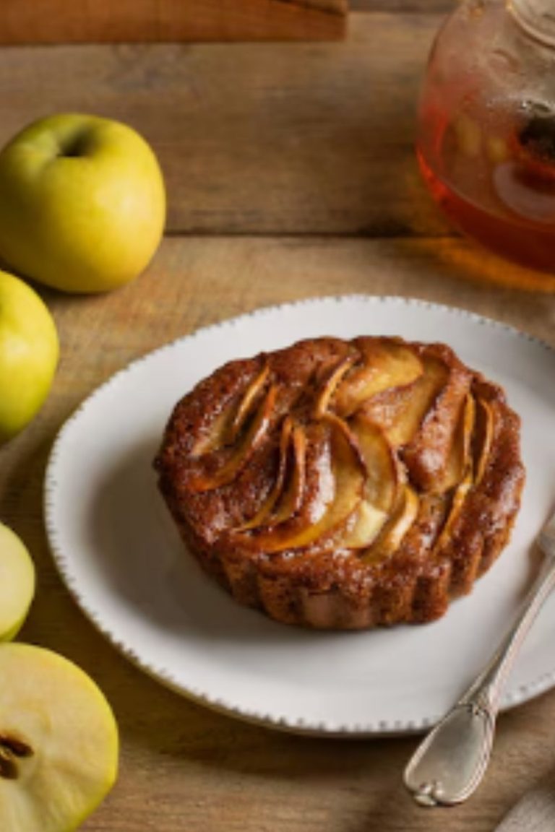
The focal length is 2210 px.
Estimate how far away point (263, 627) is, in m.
0.794
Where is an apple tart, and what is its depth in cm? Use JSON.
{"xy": [345, 479], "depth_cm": 79.4}
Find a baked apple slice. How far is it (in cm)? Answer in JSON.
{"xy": [285, 480], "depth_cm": 79.7}
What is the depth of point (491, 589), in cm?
80.5
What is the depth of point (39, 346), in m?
0.871
